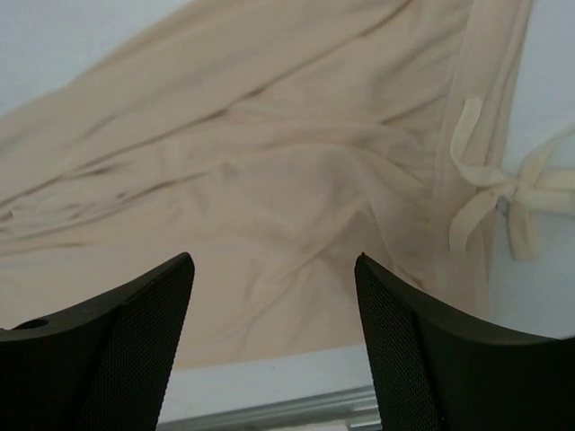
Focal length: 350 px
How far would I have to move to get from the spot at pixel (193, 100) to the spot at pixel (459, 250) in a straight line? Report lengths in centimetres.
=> Approximately 22.7cm
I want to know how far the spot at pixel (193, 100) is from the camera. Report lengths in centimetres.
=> Approximately 27.7cm
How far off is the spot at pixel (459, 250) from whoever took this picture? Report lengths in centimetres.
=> Approximately 23.9cm
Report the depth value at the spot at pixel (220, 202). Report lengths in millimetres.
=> Approximately 304mm
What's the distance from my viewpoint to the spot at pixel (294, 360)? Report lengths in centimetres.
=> Approximately 33.9cm
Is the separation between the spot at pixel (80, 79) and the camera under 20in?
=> Yep
